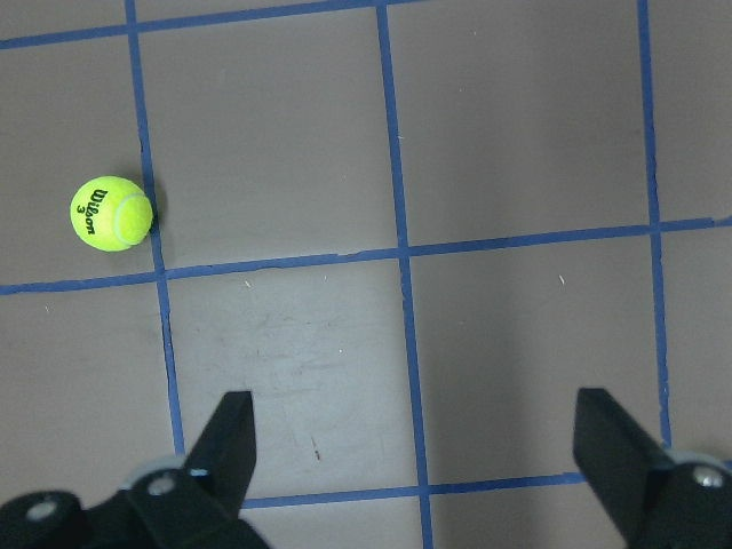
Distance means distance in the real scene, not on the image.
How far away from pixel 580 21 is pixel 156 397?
544 mm

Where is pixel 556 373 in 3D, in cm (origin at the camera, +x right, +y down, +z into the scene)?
(17.5, 9.8, 51.8)

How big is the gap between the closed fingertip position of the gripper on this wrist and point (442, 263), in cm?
36.2

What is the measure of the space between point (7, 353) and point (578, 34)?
0.633 meters

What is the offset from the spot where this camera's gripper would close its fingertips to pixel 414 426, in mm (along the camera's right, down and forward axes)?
(27, 112, 366)

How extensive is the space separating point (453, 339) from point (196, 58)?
0.364 m

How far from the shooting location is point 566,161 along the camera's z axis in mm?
505

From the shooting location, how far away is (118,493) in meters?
0.099

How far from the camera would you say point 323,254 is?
1.694 ft

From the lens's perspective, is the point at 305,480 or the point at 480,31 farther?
the point at 305,480

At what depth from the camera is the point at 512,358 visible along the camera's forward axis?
0.519 m

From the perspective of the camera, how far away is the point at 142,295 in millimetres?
523

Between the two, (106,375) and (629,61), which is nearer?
(629,61)

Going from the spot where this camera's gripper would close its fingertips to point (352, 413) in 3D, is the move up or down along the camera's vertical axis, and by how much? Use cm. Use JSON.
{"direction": "down", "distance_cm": 10.0}

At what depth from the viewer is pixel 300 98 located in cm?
50.7

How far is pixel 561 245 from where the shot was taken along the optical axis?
510mm

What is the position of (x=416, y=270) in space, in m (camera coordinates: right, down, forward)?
(0.040, -0.002, 0.515)

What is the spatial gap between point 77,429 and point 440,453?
1.194 feet

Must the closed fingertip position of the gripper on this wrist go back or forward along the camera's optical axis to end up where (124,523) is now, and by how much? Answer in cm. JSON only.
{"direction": "back", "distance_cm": 6.6}

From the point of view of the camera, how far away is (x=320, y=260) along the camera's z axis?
51.7 cm

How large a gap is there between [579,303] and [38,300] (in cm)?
52.8

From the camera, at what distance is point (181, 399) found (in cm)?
52.9

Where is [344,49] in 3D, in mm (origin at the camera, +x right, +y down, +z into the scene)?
(-29, -210, 503)

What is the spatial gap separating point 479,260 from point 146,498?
1.459ft
